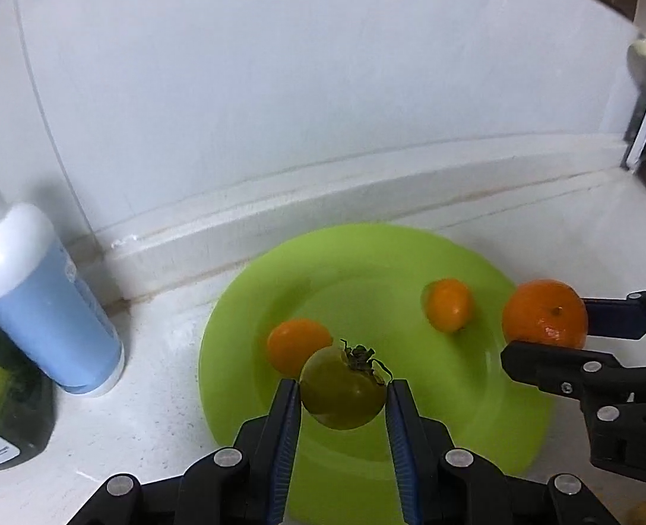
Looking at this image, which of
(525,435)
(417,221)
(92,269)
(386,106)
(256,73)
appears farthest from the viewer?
(417,221)

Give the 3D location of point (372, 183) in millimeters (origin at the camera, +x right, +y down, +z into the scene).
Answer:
(40, -66, 295)

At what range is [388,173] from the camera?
301 millimetres

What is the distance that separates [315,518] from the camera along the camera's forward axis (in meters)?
0.140

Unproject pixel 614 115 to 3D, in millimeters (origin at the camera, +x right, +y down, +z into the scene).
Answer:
(430, -237, 386)

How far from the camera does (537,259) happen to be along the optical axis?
291 millimetres

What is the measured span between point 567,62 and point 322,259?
0.348 meters

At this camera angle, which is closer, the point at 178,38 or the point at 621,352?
the point at 178,38

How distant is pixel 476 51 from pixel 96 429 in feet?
1.335

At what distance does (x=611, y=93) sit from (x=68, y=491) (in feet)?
2.328

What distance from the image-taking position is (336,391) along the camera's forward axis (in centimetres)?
10.9

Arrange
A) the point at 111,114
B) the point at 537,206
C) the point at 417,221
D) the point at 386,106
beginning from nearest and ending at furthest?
the point at 111,114
the point at 386,106
the point at 417,221
the point at 537,206

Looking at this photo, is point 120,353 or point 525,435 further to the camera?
point 120,353

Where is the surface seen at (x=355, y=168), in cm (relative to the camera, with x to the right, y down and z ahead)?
(2.6, -7.8, 29.3)

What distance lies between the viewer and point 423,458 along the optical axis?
72mm

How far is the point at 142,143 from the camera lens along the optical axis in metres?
0.209

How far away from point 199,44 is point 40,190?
0.461 feet

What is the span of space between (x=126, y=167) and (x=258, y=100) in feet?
0.323

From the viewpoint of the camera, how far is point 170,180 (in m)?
0.237

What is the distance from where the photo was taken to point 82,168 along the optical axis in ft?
0.652

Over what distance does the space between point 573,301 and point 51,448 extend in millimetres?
321

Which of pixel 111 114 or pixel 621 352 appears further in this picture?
pixel 621 352

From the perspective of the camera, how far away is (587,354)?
0.104 metres
